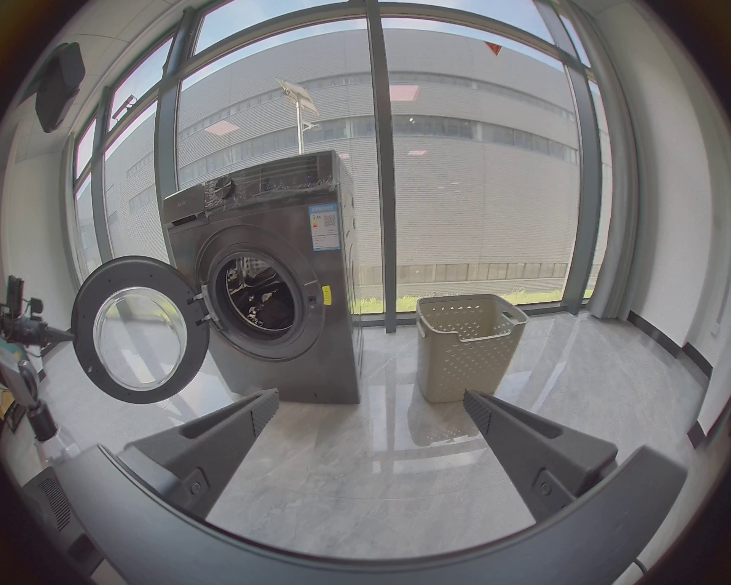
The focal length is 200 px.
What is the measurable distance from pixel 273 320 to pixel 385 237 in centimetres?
63.5

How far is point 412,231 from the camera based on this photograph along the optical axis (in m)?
1.033

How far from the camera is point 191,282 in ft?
1.714

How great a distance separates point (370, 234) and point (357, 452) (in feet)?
3.245

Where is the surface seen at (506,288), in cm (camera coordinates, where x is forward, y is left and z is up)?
(115.6, -93.9, 2.5)

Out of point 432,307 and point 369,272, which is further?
point 369,272

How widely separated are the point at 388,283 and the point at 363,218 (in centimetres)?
37.7

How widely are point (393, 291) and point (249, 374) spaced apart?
0.787 meters

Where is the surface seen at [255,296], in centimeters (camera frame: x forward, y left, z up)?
(65.0, 39.5, -1.5)

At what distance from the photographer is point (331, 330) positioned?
0.565m

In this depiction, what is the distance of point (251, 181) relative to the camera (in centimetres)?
40.5

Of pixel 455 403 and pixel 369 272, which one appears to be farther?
pixel 369 272

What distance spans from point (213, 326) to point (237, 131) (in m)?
1.131

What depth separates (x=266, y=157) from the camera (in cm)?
91.5

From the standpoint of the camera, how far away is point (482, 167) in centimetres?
87.3

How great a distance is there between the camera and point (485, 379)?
2.075 ft

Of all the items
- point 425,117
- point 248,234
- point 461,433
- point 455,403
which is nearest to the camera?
point 248,234

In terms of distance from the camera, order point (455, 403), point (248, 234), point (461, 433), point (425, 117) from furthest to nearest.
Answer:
point (425, 117) → point (455, 403) → point (461, 433) → point (248, 234)

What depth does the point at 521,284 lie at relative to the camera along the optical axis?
114.5cm

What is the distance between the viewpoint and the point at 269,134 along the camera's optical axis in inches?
33.86

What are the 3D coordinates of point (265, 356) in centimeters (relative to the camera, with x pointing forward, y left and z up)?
(63.2, 35.2, -22.7)

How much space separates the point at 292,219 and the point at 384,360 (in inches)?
30.19

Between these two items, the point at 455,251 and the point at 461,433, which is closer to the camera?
the point at 461,433
